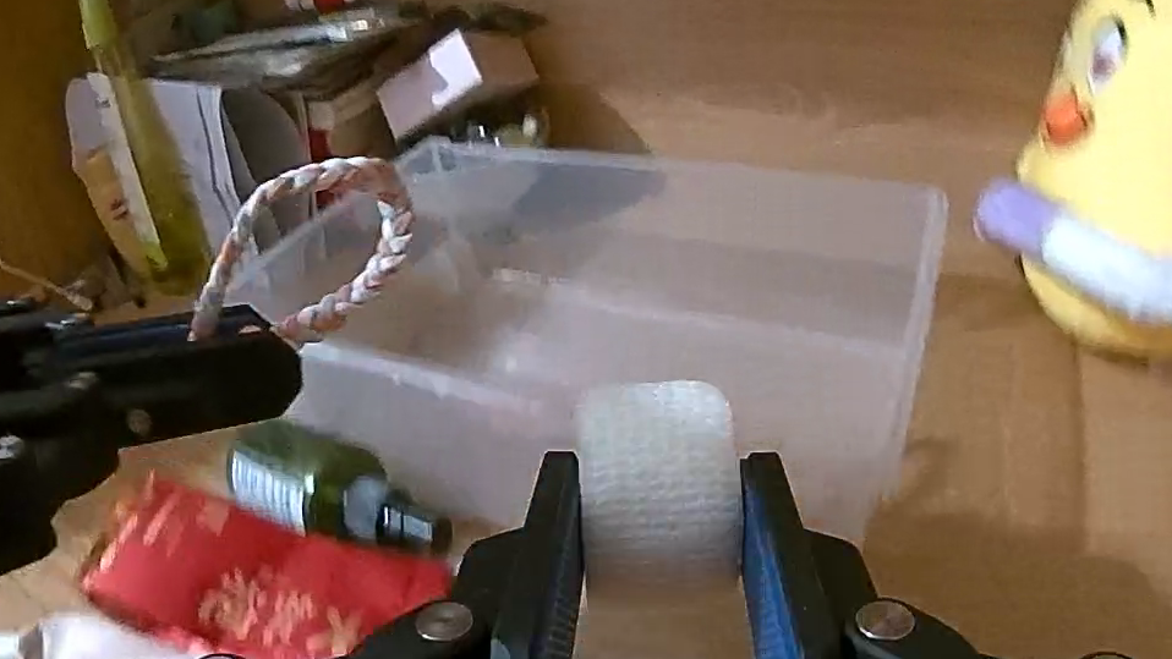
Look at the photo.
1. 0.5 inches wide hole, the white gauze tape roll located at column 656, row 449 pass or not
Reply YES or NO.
NO
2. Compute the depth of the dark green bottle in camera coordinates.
9.4 inches
